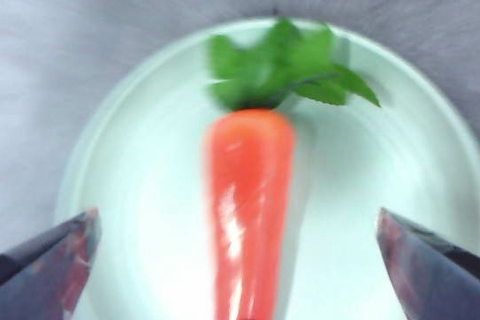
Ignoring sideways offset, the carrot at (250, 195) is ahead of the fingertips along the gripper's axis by 38 mm.
